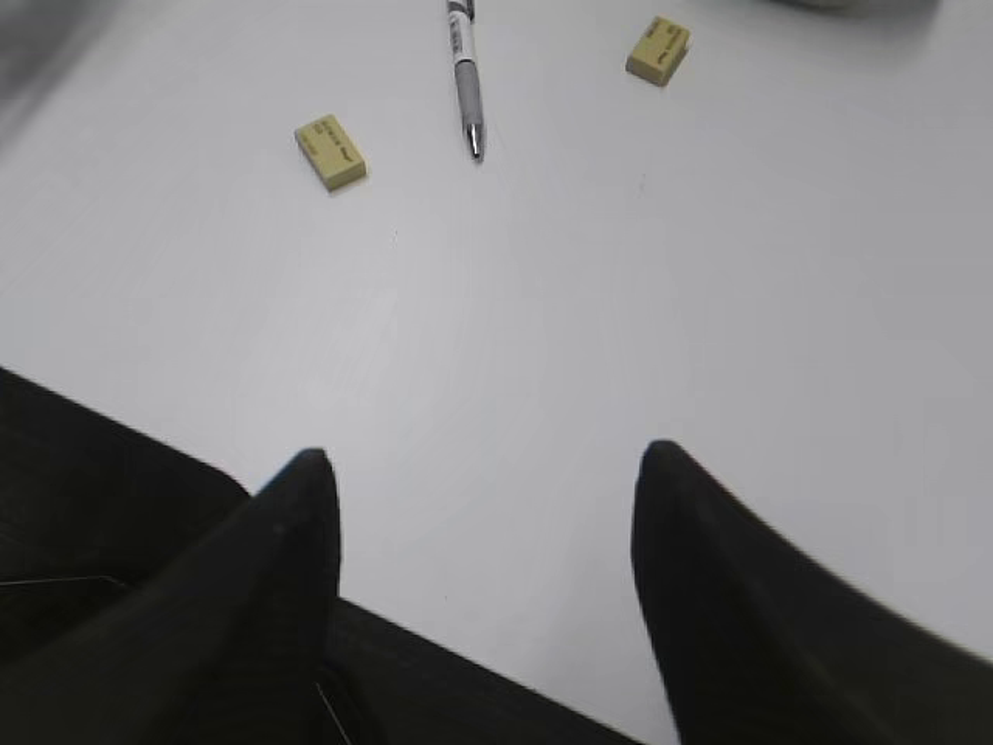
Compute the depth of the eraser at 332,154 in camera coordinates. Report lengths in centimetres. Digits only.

36.1

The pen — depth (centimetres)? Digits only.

39.0

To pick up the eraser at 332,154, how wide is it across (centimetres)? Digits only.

2.1

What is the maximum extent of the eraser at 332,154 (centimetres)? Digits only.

3.3

